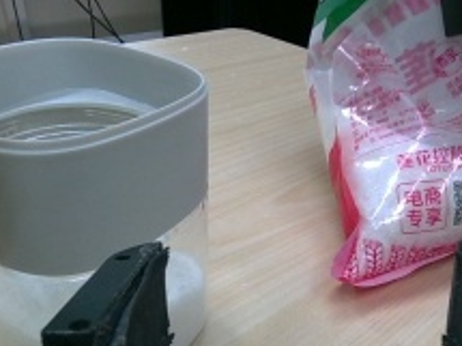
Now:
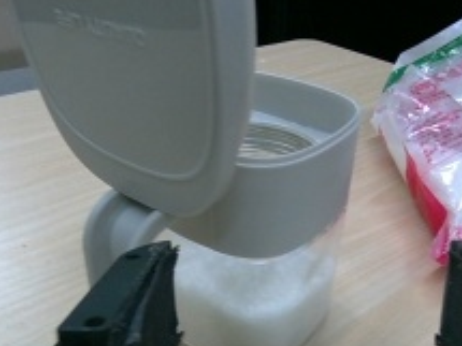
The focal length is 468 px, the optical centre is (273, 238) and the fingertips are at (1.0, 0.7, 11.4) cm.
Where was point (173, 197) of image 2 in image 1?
out of view
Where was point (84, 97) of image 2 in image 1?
out of view
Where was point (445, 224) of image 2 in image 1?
[356, 232]
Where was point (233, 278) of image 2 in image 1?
[34, 300]
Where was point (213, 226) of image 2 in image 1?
out of view
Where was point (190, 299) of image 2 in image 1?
out of view
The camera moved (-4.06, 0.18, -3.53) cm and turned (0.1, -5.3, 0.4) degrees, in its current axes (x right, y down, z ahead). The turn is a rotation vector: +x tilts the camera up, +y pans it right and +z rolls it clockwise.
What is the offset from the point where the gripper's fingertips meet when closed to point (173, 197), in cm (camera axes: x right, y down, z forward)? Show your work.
Same point in image 1: out of view, so can't triangulate
Depth ≈ 12.8 cm
Right of the camera = (x − centre x) × depth ÷ focal length = (173 − 273) × 12.8 ÷ 468 = -2.7 cm
Down from the camera = (y − centre y) × depth ÷ focal length = (197 − 238) × 12.8 ÷ 468 = -1.1 cm
Offset = (right, down, depth) − fingertips = (-2.7, -1.1, 12.8) − (1.0, 0.7, 11.4) = (-3.7, -1.8, 1.4) cm
Is that point where the fingertips would close? no
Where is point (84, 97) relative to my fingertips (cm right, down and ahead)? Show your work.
Same point in image 1: out of view, so can't triangulate
Depth ≈ 12.8 cm
Right of the camera = (x − centre x) × depth ÷ focal length = (84 − 273) × 12.8 ÷ 468 = -5.2 cm
Down from the camera = (y − centre y) × depth ÷ focal length = (97 − 238) × 12.8 ÷ 468 = -3.9 cm
Offset = (right, down, depth) − fingertips = (-5.2, -3.9, 12.8) − (1.0, 0.7, 11.4) = (-6.2, -4.6, 1.4) cm
Is that point where the fingertips would close? no
